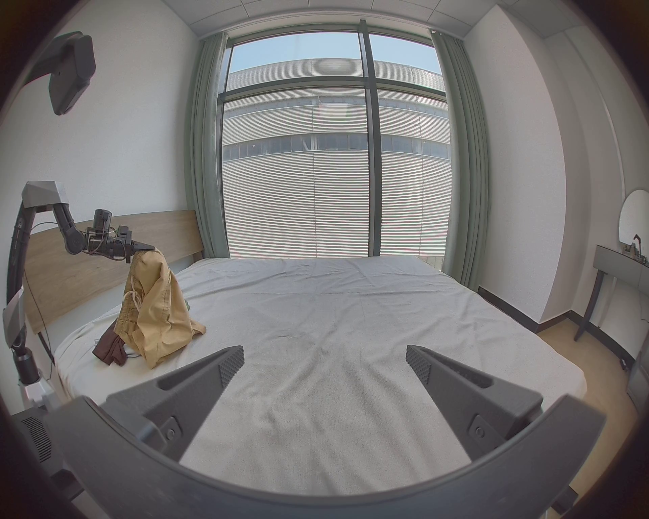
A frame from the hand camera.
Input: Estimate the extra distance from the camera to point [209, 165] compared with point [297, 315]. Answer in m. Reply in plain English.
Output: I'd say 0.60 m.
Input: Which is at less depth: point [393, 274] or point [330, 172]? Reply in plain English.
Output: Pretty sure it's point [393, 274].
Input: Between point [209, 165] and point [393, 274], what's the distance in m? Reply in plain English.
Output: Around 1.71 m.
Input: Tell me how far into the scene point [284, 229] sits, measured from the camera. Answer in m. Reply in plain English.
Output: Around 1.57 m.
Input: how far point [302, 249] from point [454, 255]
Answer in m. Reply in plain English.
Output: Around 1.39 m.
Input: Range to point [302, 249] in m? Reply in plain English.
Output: Looks like 1.61 m.
